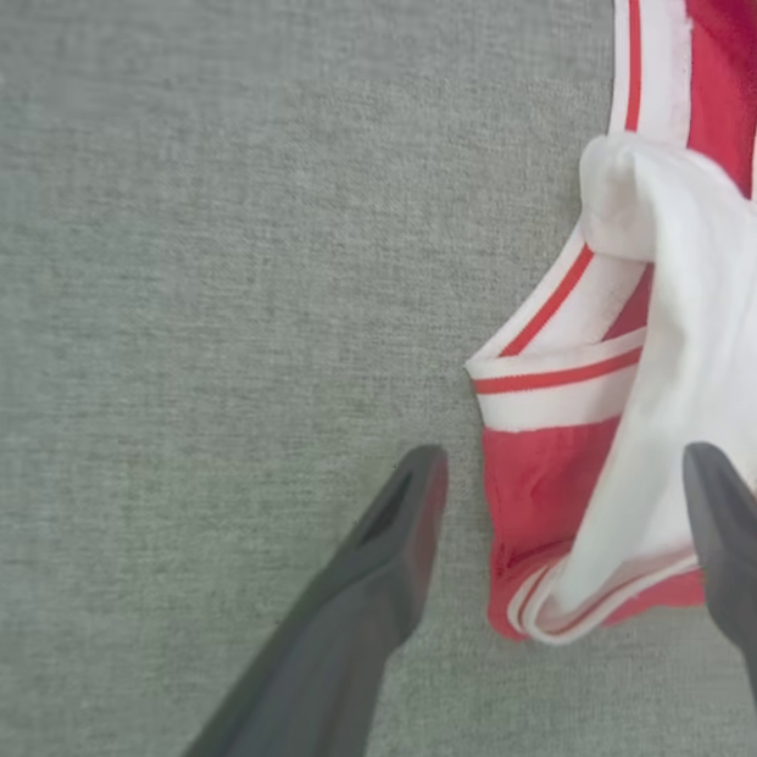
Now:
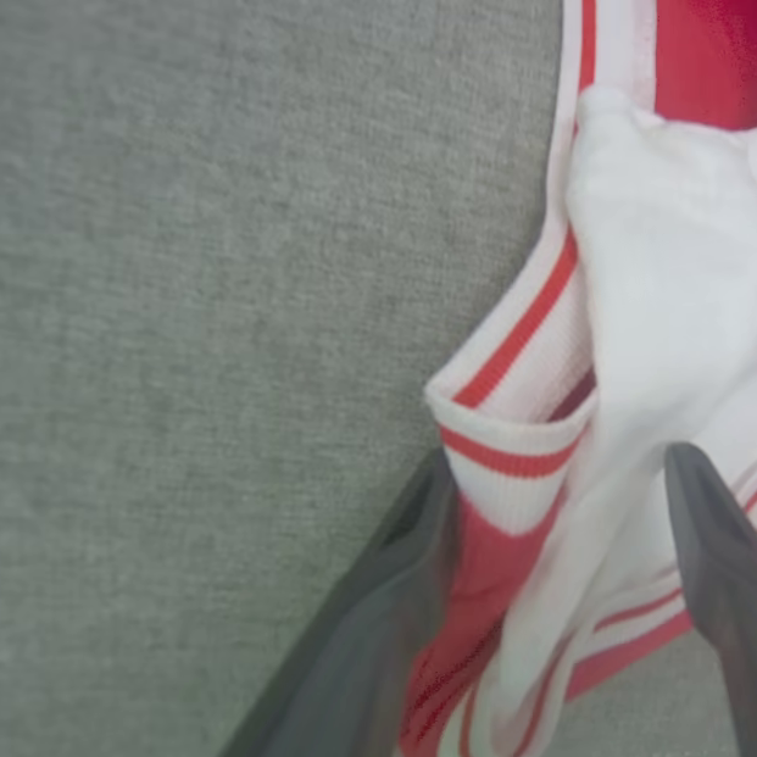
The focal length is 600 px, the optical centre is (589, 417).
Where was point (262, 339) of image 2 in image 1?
out of view
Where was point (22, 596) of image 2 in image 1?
out of view
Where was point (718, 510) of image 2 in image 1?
on the gripper
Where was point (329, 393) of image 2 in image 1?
out of view
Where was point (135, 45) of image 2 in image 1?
[269, 558]
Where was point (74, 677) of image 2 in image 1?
out of view
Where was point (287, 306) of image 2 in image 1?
[411, 733]
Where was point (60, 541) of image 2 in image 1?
out of view
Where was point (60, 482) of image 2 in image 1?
out of view
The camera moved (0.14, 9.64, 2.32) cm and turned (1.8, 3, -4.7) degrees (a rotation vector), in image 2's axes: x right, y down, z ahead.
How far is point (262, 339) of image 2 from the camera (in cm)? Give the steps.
Same point in image 1: out of view, so can't triangulate
Depth by eye ≈ 11.1 cm
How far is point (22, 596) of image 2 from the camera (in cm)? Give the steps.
Same point in image 1: out of view, so can't triangulate
Depth by eye ≈ 9.7 cm
